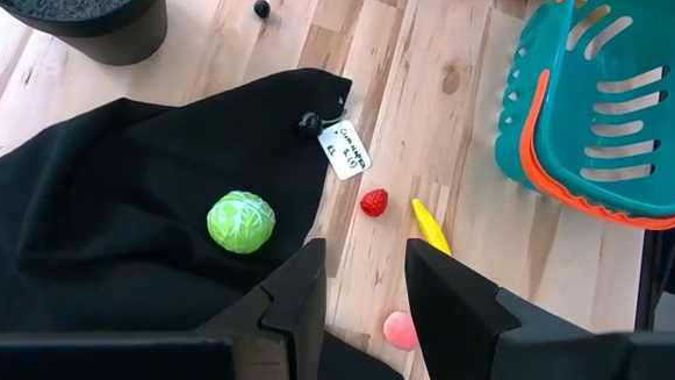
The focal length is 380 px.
<question>Is the red berry at (373, 202) further back in the scene than the lime-green cabbage ball at (239, 222)? Return a boolean.</question>
<answer>True</answer>
<question>What's the depth of the pink ball at (401, 329) in this frame in m? Roughly is fine. Just the number.</question>
<answer>0.32</answer>
<question>Is the yellow pepper at (429, 224) less than 0.27 meters from the camera? Return a boolean.</question>
<answer>False</answer>
<question>I want to know how far the spot at (26, 100) is from the camera. Use m. Roughly is fine. Just the number.</question>
<answer>0.31</answer>
